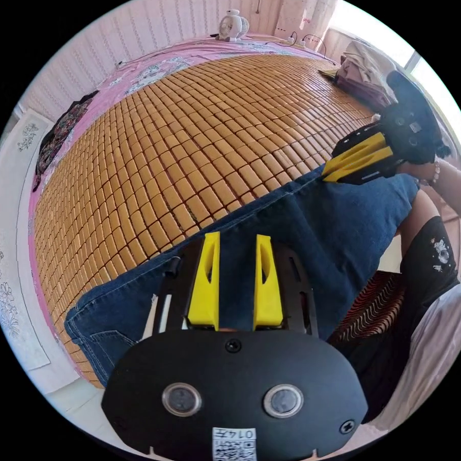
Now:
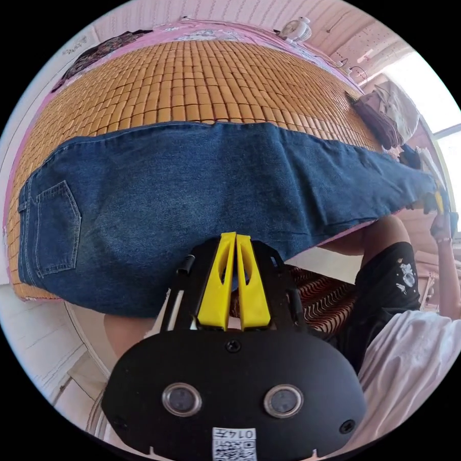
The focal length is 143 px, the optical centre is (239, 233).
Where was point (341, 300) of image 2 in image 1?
[392, 295]
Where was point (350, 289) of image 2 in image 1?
[398, 280]
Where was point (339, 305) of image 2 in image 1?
[391, 300]
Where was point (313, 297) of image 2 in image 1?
[368, 299]
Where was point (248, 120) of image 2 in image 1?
[271, 180]
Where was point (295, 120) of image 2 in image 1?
[310, 149]
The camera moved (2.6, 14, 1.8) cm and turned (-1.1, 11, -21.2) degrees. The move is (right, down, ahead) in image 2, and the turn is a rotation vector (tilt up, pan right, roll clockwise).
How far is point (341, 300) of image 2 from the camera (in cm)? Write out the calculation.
Same point in image 1: (392, 295)
Lens distortion: too large to triangulate
Estimated depth ≈ 31.7 cm
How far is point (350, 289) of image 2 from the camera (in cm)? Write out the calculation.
Same point in image 1: (398, 280)
Lens distortion: too large to triangulate
Estimated depth ≈ 34.3 cm
